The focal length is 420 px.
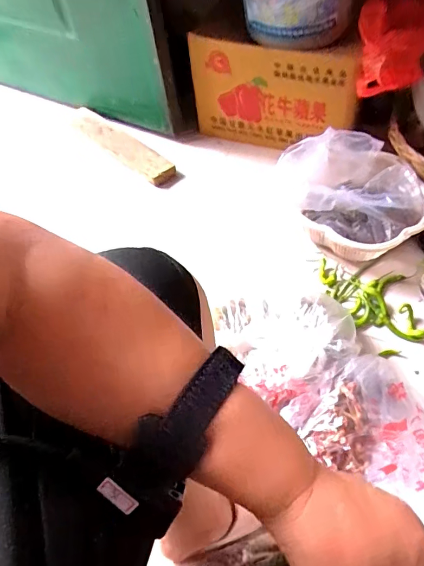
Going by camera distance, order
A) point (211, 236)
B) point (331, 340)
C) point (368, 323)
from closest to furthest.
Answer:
1. point (331, 340)
2. point (368, 323)
3. point (211, 236)

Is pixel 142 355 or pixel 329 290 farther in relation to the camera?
pixel 329 290

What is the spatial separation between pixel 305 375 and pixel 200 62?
29.51 inches

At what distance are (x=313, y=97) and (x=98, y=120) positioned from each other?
58.5 centimetres

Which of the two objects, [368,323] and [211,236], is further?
[211,236]

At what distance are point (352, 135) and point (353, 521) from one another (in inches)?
28.99

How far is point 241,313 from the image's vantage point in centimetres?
68.1

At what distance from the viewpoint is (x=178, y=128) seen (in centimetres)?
109.6

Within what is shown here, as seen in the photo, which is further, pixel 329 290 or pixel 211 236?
pixel 211 236

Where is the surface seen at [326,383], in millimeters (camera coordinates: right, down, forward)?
(167, 146, 599)

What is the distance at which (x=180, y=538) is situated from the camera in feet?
1.696

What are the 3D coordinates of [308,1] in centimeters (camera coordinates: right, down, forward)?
(17.2, -50.3, 72.4)

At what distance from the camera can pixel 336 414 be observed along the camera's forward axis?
56.4 centimetres

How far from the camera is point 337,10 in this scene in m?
0.781

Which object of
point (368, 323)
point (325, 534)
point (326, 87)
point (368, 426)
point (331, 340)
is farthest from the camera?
point (326, 87)

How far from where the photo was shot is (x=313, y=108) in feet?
2.889

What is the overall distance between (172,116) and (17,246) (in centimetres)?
96.6

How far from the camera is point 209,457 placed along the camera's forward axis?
0.215 meters

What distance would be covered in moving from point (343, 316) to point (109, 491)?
47.8 centimetres

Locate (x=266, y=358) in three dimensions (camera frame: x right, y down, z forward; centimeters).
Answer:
(8.1, 11.2, 61.2)

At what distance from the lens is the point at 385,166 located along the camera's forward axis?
841 millimetres

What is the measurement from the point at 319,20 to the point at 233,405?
0.832 metres

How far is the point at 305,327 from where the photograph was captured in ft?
2.137
